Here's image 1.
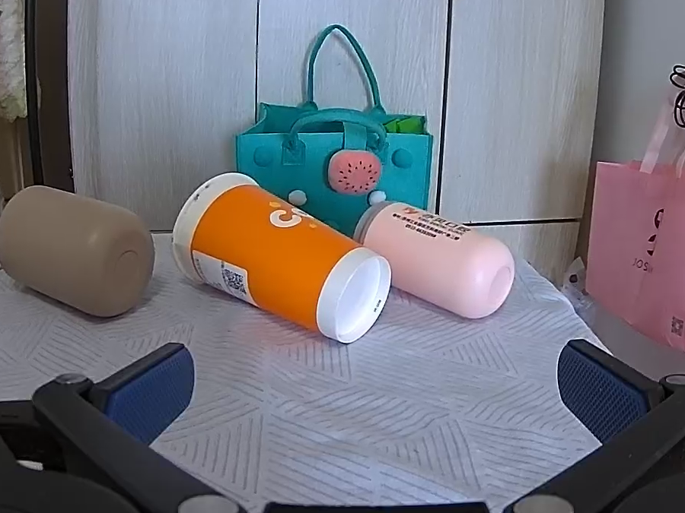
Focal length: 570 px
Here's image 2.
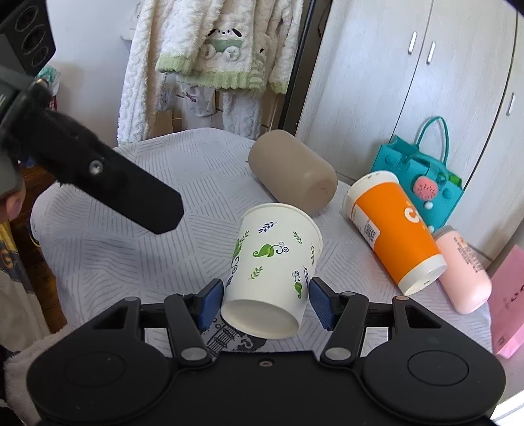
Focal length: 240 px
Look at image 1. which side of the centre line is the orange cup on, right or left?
left
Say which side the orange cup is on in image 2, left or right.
right
